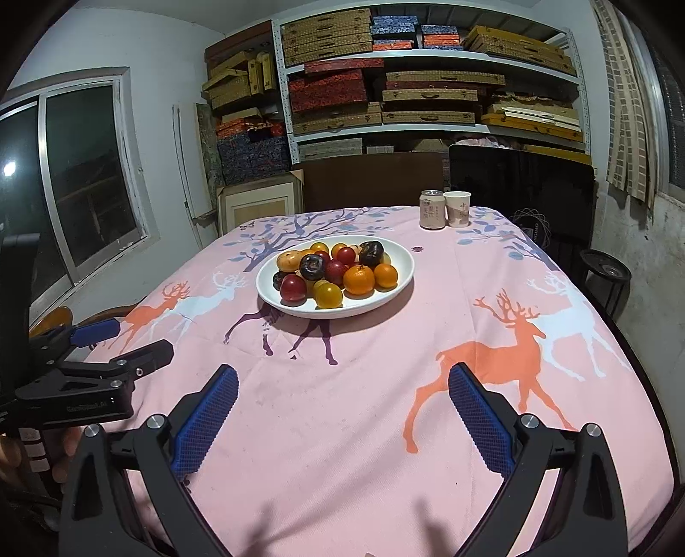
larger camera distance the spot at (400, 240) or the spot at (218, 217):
The spot at (218, 217)
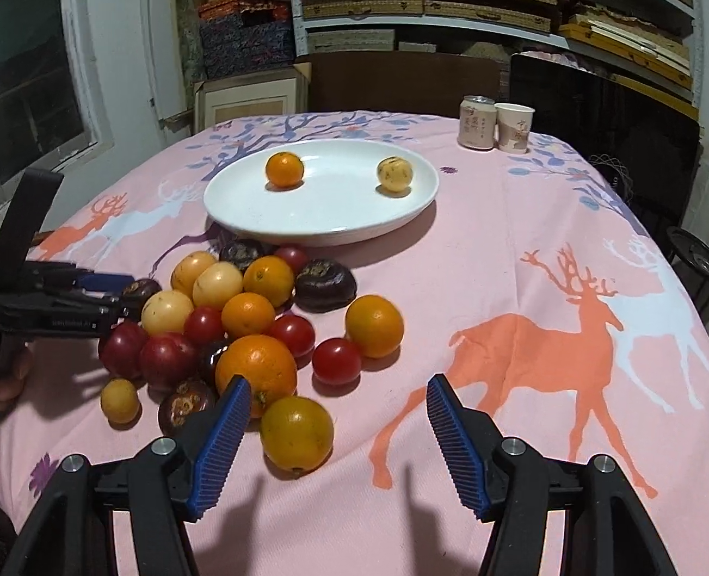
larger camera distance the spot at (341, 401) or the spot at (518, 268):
The spot at (518, 268)
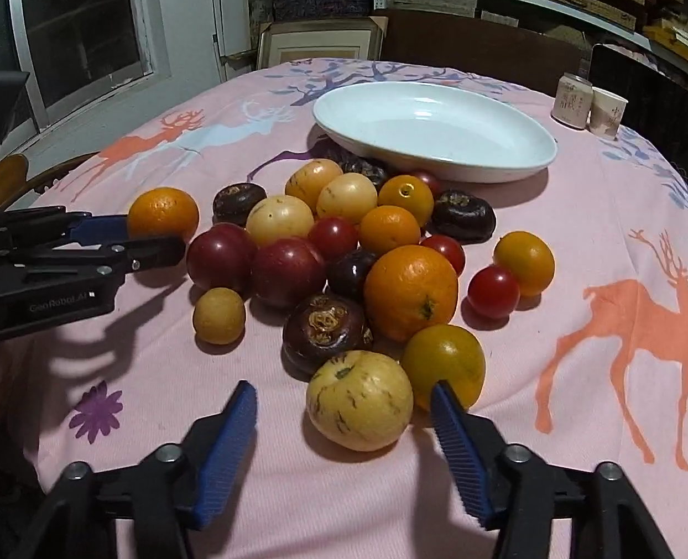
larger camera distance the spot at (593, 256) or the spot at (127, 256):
The spot at (593, 256)
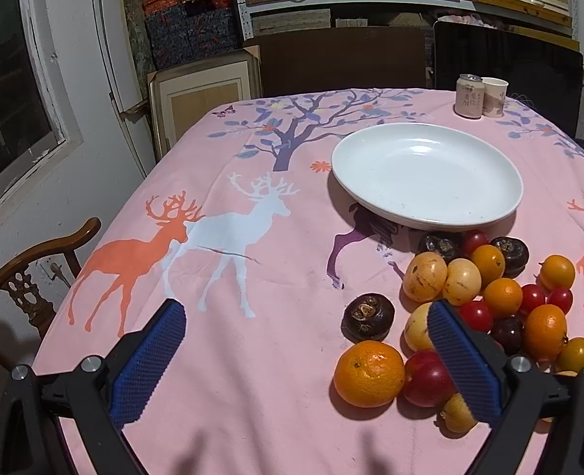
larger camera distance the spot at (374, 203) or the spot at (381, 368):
The spot at (374, 203)
